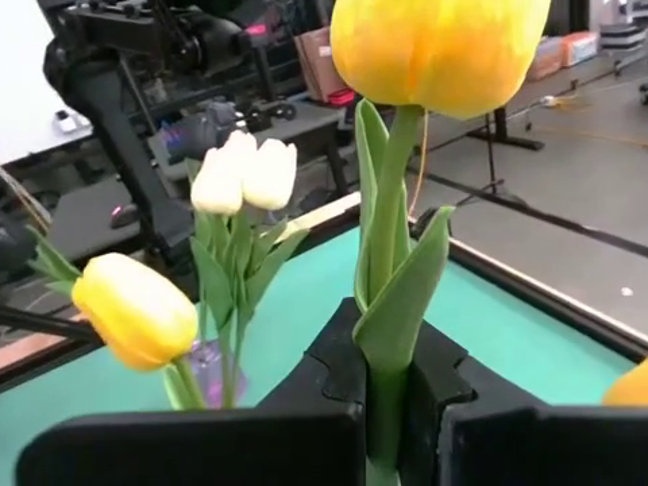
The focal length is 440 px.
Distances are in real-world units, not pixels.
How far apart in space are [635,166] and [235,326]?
9.635ft

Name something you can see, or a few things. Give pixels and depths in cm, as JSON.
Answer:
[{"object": "yellow tulip", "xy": [438, 49], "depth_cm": 7.6}]

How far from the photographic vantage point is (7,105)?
125.37 inches

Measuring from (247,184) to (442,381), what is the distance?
240 mm

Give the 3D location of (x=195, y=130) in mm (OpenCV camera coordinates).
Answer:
(-364, -320, 1255)

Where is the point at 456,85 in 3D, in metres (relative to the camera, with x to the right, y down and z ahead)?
(0.025, -0.029, 0.080)

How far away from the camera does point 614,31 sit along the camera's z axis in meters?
4.28

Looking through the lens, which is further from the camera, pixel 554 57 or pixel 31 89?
pixel 554 57

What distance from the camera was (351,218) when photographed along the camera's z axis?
0.89 metres

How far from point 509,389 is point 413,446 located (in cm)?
2.1

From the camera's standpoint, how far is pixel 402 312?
0.08 meters

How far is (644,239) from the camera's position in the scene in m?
1.93

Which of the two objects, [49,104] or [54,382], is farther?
[49,104]

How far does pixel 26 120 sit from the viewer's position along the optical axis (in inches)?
128.32

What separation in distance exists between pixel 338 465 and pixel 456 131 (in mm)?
4028

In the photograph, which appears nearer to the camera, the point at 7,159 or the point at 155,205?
the point at 155,205

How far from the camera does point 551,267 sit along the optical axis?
6.369 feet

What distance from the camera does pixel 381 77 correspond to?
83mm
